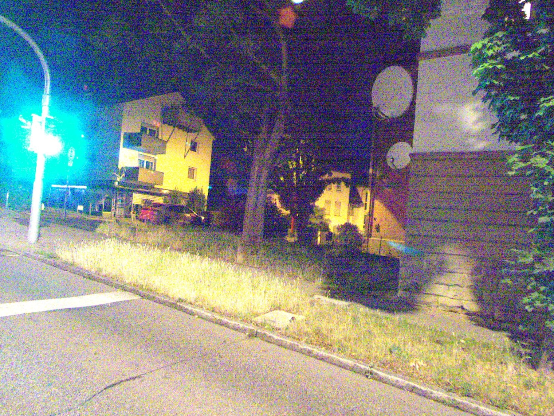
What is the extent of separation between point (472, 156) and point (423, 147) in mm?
931

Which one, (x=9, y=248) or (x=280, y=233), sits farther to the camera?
(x=280, y=233)

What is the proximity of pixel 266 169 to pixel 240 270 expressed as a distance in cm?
434

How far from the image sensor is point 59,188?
3397 cm

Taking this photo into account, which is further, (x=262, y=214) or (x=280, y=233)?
(x=280, y=233)

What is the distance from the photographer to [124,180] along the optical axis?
29840mm

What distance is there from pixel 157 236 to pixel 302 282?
6.22 meters

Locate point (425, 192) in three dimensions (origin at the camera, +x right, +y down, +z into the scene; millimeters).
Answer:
(2966, -296, 7177)

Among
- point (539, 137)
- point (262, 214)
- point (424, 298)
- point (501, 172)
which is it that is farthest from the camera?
point (262, 214)

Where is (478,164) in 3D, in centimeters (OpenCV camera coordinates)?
(375, -77, 671)

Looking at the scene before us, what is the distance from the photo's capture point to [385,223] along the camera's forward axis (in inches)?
836

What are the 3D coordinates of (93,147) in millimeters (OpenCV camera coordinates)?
(-15839, -5030, 31329)

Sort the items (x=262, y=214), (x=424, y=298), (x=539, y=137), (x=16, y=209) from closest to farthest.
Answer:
(x=539, y=137), (x=424, y=298), (x=262, y=214), (x=16, y=209)

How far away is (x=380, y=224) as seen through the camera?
21646mm

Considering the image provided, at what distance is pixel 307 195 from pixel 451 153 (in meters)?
15.1

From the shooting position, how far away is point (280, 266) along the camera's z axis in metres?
9.85

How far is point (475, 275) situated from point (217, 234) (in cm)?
1001

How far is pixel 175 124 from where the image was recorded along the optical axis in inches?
1295

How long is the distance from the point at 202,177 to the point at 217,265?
3072cm

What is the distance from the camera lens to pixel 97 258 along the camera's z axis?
7.55 metres

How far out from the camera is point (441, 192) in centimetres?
705

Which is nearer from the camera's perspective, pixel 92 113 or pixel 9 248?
pixel 9 248

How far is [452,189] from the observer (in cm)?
690
